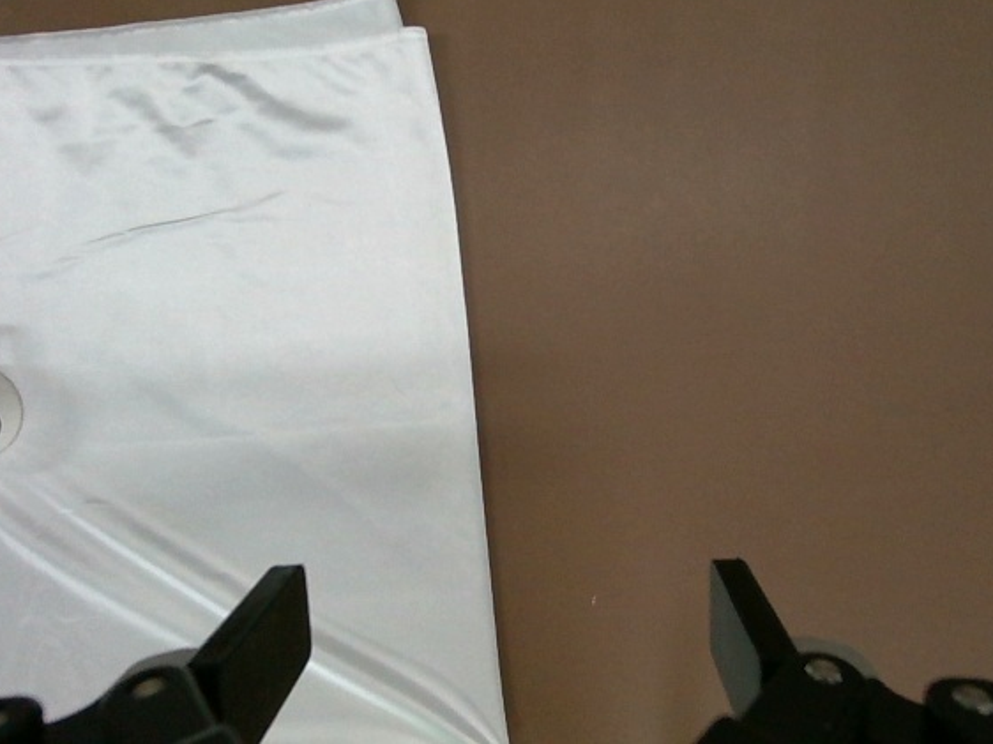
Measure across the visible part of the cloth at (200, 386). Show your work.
Actual span ≈ 40.6 cm
Endpoints: (24, 403), (469, 361)
Span in the image = √((469 − 24)² + (403 − 361)²) = 447 px
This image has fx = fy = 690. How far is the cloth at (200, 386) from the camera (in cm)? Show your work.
Depth = focal length × actual span / span in the image = 690 × 40.6 / 447 = 62.7 cm
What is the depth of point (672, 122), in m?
0.60
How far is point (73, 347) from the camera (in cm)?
60.9
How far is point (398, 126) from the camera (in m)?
0.59
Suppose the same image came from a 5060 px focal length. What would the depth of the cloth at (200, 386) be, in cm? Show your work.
Depth = focal length × actual span / span in the image = 5060 × 40.6 / 447 = 459.6 cm
